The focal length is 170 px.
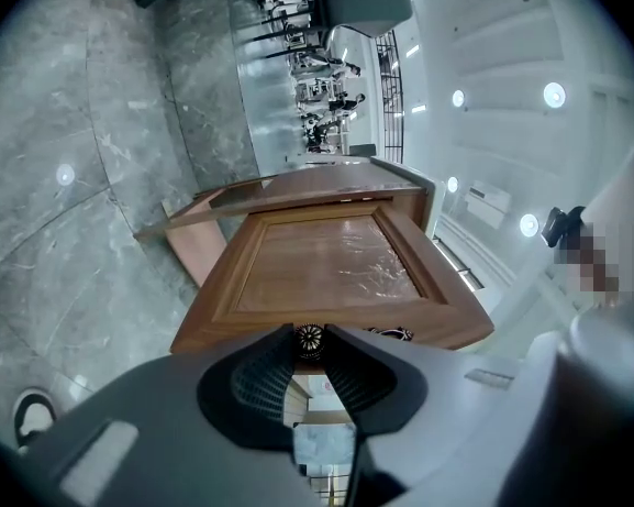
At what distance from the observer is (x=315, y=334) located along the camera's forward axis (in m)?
0.095

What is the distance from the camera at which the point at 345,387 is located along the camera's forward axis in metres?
0.078

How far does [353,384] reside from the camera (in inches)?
2.87

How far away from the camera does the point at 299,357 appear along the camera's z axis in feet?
0.315

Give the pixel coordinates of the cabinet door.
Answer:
(323, 262)
